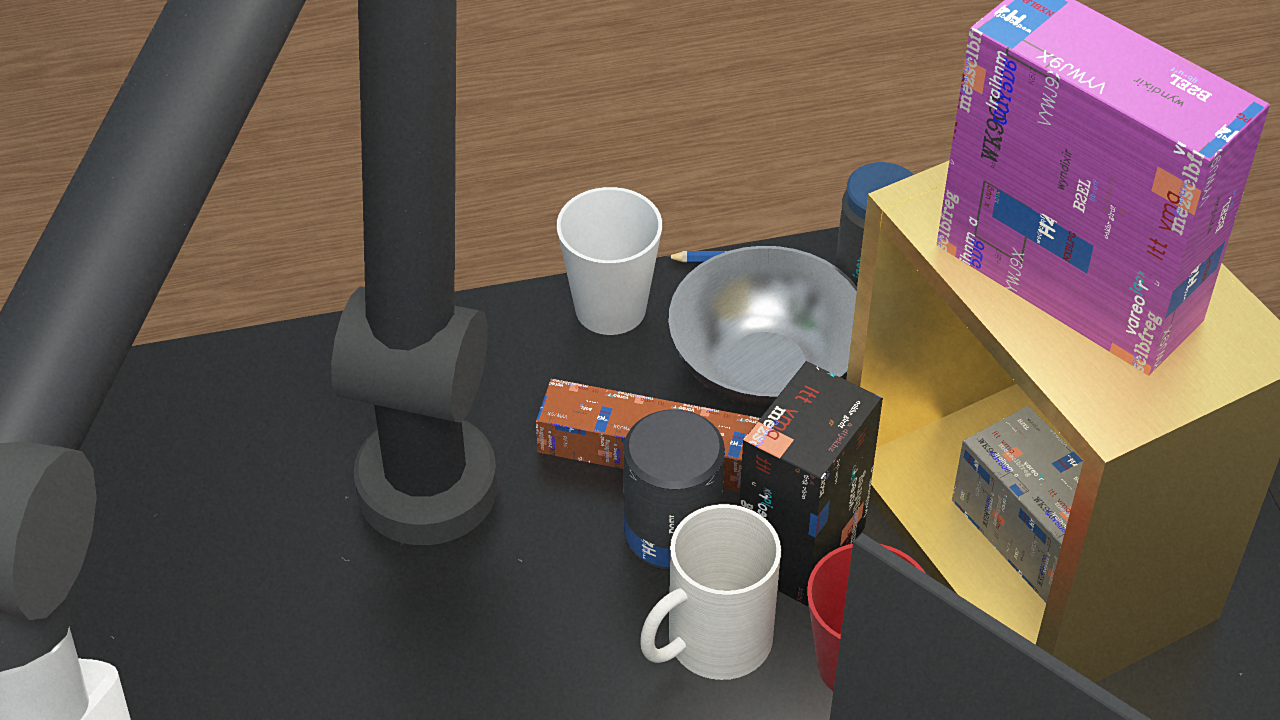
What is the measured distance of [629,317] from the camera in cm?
175.0

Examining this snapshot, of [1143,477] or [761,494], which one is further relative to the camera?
[761,494]

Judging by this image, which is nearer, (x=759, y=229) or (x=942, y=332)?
(x=942, y=332)

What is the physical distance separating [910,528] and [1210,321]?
324 mm

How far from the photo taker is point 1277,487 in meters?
2.306

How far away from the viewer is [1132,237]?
128.7cm

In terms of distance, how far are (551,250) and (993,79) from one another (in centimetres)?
183.6

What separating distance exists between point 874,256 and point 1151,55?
283mm

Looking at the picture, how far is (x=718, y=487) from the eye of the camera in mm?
1558

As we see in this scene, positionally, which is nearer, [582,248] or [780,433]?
[780,433]

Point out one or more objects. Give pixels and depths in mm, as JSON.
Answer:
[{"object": "mug", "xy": [718, 617], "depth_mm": 1486}, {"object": "box", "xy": [1096, 174], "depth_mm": 1277}]

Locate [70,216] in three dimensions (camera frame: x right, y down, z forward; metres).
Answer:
(-0.282, -0.071, 1.052)

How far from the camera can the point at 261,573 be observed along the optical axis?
160.8cm

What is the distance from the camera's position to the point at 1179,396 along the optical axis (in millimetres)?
1341

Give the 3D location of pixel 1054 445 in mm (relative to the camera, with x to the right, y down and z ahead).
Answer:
(306, 63, 1570)

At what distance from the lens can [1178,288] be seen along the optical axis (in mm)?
1296

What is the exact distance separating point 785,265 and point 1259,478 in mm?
463

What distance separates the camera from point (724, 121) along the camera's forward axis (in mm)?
3273
